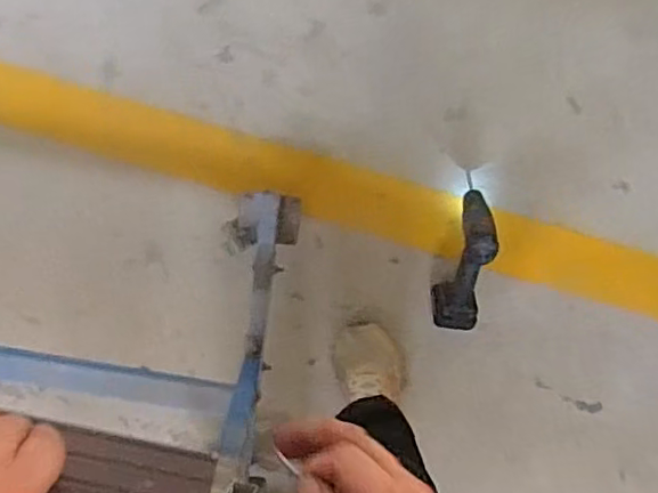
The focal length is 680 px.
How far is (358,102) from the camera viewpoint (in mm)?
1264

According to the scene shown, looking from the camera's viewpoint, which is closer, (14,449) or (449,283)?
(14,449)

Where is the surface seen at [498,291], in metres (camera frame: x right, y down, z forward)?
(0.308, 0.084, 1.278)

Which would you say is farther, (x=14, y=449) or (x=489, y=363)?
(x=489, y=363)

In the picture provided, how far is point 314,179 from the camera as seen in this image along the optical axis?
130.8 centimetres

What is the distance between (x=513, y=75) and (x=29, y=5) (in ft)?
2.95

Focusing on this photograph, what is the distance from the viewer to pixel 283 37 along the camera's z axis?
1243mm

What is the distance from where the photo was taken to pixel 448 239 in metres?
1.25

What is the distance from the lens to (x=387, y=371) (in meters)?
1.24

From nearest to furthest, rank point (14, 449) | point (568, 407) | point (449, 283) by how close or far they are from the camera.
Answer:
1. point (14, 449)
2. point (449, 283)
3. point (568, 407)

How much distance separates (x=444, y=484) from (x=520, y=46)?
0.83 meters

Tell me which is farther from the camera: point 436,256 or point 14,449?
point 436,256

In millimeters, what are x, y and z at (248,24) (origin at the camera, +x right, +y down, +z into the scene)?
(-148, -397, 1234)

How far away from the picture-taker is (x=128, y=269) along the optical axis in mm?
1269

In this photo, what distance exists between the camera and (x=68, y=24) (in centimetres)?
120.0

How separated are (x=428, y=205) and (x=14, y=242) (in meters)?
0.79

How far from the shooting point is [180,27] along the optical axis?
4.001ft

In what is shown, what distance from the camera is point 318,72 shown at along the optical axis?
125.6 cm

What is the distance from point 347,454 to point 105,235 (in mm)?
995

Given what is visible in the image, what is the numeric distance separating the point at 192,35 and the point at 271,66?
15.3cm

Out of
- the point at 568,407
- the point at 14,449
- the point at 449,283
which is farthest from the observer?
the point at 568,407

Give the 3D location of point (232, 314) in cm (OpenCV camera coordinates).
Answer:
(-17.9, 12.5, 123.3)

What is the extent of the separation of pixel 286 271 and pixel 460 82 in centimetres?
47.2
